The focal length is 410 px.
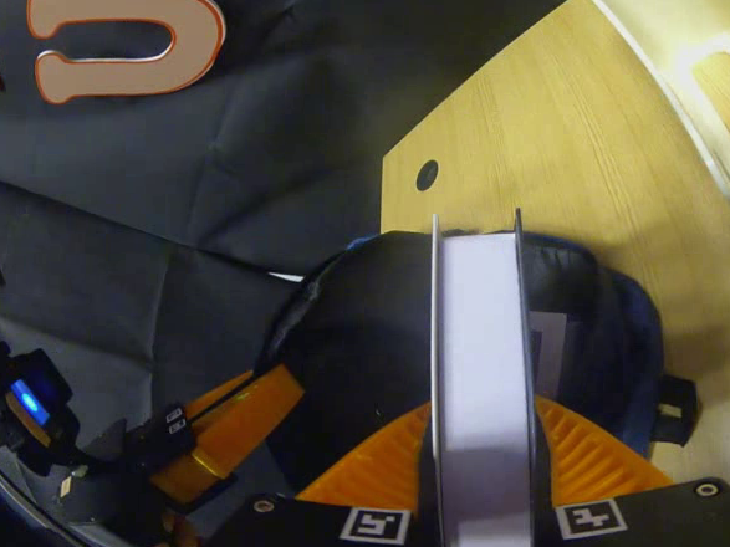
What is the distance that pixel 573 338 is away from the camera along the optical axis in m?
0.274

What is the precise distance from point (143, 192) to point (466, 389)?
74.1 centimetres

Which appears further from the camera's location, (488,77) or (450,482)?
(488,77)

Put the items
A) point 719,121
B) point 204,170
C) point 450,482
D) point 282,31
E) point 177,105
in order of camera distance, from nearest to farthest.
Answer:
point 450,482, point 719,121, point 282,31, point 177,105, point 204,170

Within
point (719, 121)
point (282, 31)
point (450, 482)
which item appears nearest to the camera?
point (450, 482)

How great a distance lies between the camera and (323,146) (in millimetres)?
670

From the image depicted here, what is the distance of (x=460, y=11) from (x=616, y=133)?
29.3 centimetres

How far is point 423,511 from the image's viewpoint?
0.083 meters

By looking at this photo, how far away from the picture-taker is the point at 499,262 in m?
0.138

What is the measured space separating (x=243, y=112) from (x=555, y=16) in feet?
1.638

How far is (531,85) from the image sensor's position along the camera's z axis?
1.415ft

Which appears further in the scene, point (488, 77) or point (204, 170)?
point (204, 170)

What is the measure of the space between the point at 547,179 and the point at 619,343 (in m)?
0.230

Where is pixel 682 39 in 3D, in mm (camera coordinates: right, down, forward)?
(266, -235, 207)

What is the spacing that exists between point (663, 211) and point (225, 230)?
0.756 m

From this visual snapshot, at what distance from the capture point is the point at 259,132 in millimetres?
614

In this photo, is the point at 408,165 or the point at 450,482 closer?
the point at 450,482

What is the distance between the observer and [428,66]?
524 millimetres

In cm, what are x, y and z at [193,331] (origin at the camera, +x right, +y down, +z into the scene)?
(-39.9, 15.4, 84.9)

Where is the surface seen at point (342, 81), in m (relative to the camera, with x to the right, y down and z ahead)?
(-0.049, -0.320, 0.535)

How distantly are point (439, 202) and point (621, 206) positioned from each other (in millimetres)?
297

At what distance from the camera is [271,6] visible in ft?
1.254

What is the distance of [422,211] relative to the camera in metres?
0.604
